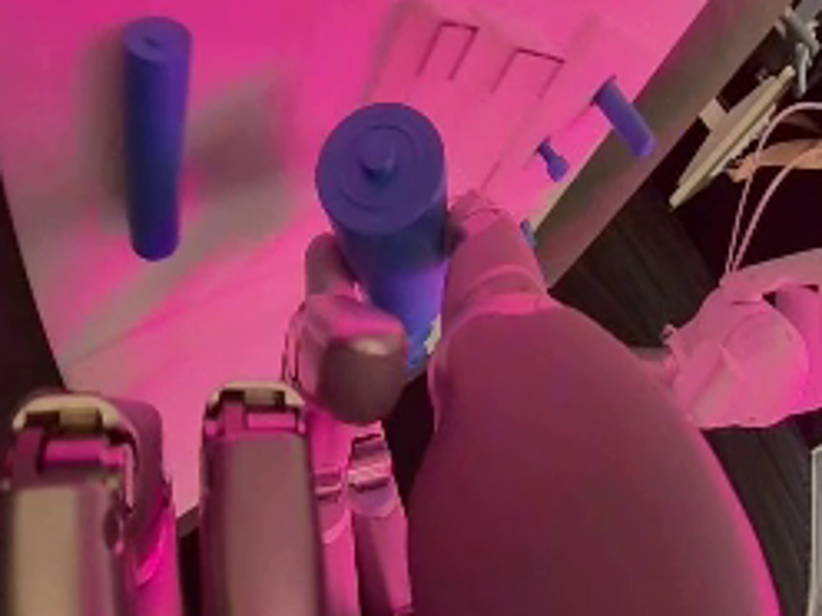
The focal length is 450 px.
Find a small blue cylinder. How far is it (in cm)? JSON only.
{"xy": [157, 51], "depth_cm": 6.8}
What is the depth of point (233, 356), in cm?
19.7
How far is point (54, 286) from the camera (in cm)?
9.7
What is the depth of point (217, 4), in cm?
8.0
